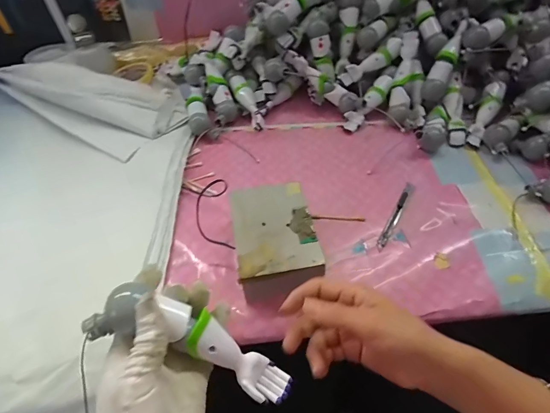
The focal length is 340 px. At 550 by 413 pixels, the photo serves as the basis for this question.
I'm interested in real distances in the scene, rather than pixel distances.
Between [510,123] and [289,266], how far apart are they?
1.405ft

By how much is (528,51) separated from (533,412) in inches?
20.54

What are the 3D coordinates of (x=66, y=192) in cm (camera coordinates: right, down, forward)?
(-31.4, -2.1, 51.3)

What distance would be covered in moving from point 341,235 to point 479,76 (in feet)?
1.244

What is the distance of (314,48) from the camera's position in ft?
1.921

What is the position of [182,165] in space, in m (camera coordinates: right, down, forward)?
(-0.138, -0.061, 0.508)

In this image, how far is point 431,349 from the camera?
26.3cm

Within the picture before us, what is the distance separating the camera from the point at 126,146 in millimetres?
540

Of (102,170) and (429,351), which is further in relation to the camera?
(102,170)

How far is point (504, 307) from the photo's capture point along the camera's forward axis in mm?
391

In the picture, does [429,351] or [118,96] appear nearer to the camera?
[429,351]

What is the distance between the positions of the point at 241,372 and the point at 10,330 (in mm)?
296

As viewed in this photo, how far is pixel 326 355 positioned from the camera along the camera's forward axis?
299 mm

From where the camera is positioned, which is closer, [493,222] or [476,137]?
[493,222]

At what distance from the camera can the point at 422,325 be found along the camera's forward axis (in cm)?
27.9

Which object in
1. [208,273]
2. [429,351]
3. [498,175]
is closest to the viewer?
[429,351]

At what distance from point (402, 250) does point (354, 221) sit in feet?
0.235

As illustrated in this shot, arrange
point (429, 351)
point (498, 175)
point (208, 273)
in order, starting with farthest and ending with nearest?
1. point (498, 175)
2. point (208, 273)
3. point (429, 351)

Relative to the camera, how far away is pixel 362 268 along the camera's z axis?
41.4cm

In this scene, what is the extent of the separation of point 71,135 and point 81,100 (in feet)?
0.198

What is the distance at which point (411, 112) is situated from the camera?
1.870 ft

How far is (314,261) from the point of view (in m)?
0.364

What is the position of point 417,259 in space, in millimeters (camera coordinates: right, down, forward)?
(173, 65, 415)
